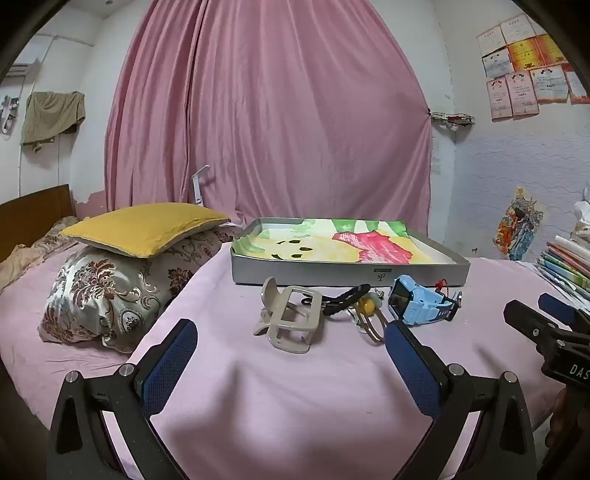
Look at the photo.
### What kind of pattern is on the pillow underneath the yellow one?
It has a floral pattern with dark reddish-brown flowers and swirling leaves on a pale background.

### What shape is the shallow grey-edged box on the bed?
The box is rectangular.

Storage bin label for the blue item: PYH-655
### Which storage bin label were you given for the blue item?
The label you were given is PYH-655.

### Work out how far the spot at <417, 301> is from the camera's viewpoint. Report lengths in centimetres. Digits only.
18.6

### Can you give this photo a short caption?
Small items on a pink bed

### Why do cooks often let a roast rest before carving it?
Resting lets the juices settle back through the meat so that less runs out when it is cut.

